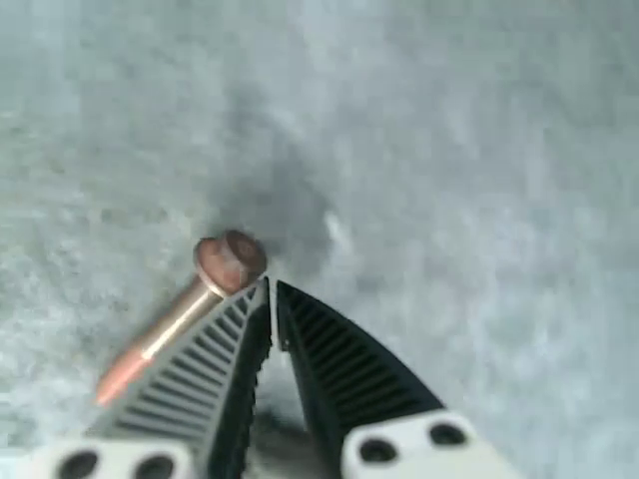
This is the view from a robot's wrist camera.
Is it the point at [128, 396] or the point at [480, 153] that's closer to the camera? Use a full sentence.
Depth-wise, of the point at [128, 396] and the point at [480, 153], the nearer is the point at [128, 396].
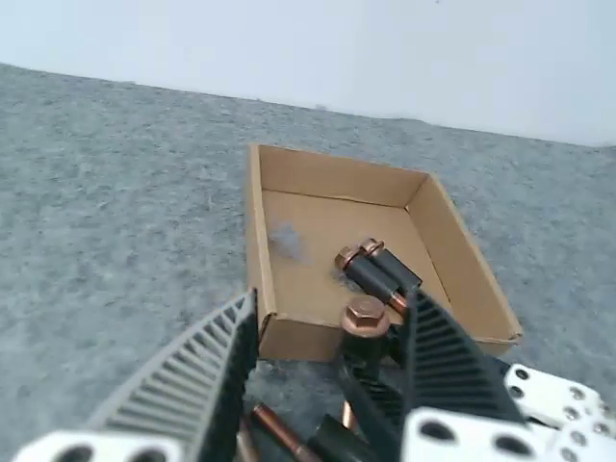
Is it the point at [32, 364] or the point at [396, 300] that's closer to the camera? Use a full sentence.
Depth-wise, of the point at [32, 364] and the point at [396, 300], the nearer is the point at [32, 364].
